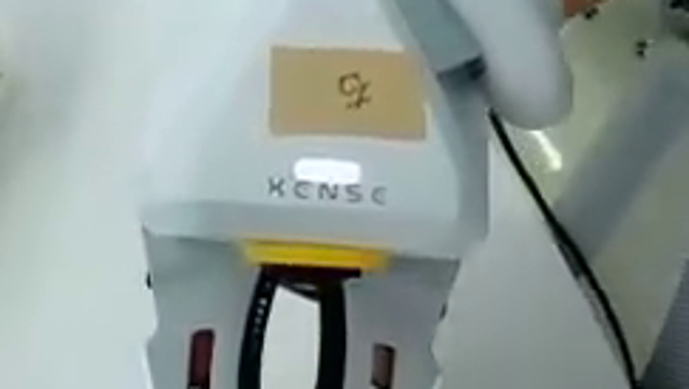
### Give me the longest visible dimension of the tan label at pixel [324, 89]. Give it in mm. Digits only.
25

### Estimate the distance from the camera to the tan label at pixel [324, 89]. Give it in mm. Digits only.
93

